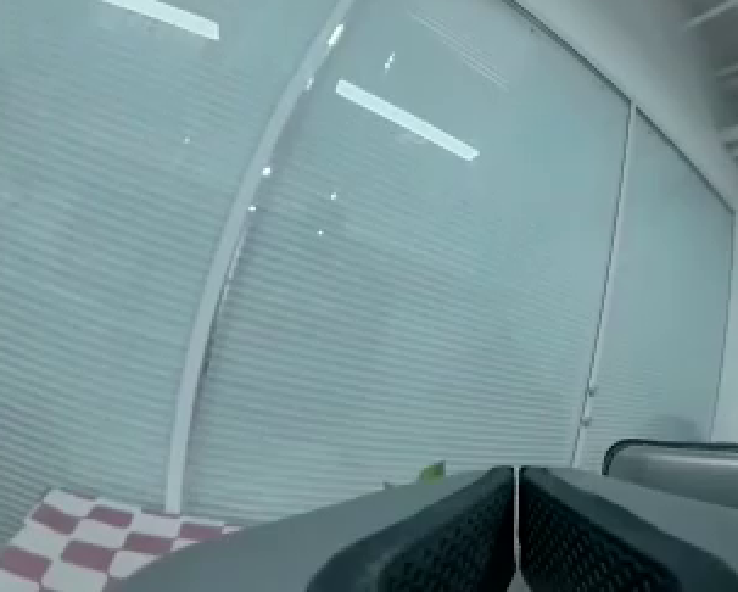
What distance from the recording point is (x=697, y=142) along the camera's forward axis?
127.0cm

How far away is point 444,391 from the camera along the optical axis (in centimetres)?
90.4

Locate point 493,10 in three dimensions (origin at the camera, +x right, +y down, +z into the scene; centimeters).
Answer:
(33.4, -95.5, 98.8)

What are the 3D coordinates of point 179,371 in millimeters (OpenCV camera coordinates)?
(-389, 148, 765)

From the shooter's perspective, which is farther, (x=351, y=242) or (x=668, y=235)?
(x=668, y=235)

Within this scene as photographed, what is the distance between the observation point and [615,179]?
1096mm

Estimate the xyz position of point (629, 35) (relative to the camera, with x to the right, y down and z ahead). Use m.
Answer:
(1.080, -1.241, 1.163)

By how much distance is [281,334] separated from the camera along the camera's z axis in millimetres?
824

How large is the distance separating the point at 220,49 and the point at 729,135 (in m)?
2.47

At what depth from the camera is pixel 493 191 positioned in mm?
963

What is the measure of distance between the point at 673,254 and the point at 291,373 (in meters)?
1.51

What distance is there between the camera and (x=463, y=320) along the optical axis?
0.93 m

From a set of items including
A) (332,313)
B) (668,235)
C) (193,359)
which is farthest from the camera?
(668,235)

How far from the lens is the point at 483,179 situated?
955mm

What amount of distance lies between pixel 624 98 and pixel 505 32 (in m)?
0.62

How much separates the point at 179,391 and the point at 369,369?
39.9 centimetres

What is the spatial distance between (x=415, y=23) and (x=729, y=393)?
2195 millimetres

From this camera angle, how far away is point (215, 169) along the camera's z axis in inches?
31.18

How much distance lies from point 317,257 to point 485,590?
79.4 centimetres

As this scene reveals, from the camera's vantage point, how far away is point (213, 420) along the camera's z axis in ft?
2.56

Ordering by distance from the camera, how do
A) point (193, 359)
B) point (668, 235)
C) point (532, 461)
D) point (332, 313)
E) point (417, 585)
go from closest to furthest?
point (417, 585) → point (193, 359) → point (332, 313) → point (532, 461) → point (668, 235)

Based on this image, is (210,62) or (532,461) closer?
(210,62)
